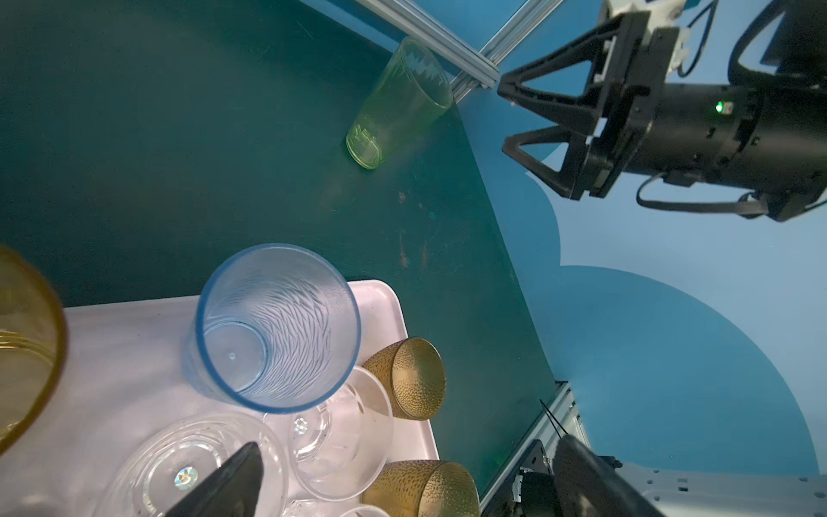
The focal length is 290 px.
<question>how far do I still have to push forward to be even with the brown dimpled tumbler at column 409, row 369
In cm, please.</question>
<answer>The brown dimpled tumbler at column 409, row 369: 15 centimetres.</answer>
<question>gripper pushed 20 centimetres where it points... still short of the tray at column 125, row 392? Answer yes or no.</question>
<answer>No</answer>
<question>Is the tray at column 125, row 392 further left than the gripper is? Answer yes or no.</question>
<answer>Yes</answer>
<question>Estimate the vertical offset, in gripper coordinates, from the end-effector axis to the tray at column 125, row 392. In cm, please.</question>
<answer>The gripper should go 6 centimetres down.</answer>
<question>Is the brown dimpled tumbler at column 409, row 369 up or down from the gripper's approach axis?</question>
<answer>Move down.</answer>
